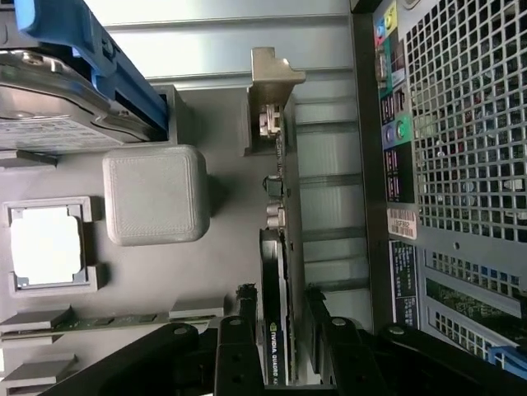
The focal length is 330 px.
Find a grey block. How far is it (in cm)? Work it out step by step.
Pixel: (156, 193)
Opposite edges: (105, 199), (207, 191)
Span in pixels = √((207 - 105)² + (199 - 191)²) = 102 px
Real span ≈ 2.9 cm
Depth = focal length · real span / span in pixels = 330 · 2.9 / 102 = 9.4 cm
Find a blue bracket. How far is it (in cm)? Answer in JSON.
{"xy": [100, 49], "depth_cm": 9.8}
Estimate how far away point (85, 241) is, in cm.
22.1
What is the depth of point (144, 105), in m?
0.153
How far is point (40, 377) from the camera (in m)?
0.206
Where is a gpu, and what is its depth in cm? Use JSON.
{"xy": [276, 238], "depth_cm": 16.3}
